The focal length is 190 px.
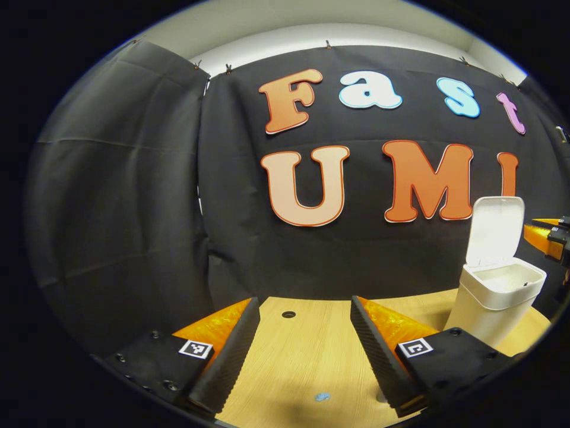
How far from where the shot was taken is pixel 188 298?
0.634 m

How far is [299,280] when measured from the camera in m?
0.705

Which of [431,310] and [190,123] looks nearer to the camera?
[431,310]

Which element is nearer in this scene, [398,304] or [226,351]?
[226,351]

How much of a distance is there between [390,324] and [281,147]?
70.5 centimetres

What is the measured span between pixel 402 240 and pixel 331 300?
39.2cm

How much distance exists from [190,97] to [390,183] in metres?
1.035

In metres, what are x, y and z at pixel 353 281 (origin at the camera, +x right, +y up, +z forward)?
(0.256, -0.291, 0.645)

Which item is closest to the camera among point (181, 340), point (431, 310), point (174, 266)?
point (181, 340)

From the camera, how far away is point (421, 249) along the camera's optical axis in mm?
563

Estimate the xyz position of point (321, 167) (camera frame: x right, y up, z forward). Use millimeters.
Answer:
(127, 189, 647)

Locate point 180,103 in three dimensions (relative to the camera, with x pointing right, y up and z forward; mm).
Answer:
(-523, 604, 672)

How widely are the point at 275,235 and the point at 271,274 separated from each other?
19.0 cm

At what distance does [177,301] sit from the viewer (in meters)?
0.593

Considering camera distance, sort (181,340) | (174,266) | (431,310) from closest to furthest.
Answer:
(181,340)
(431,310)
(174,266)

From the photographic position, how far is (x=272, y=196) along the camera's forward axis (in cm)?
70.5

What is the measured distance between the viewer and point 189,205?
0.713 meters

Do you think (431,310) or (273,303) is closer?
(431,310)

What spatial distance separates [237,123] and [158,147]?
364mm

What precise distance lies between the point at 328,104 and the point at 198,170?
2.079 ft

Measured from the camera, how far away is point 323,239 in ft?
2.181

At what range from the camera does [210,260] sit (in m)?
0.758

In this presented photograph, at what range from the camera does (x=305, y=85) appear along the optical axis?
24.93 inches
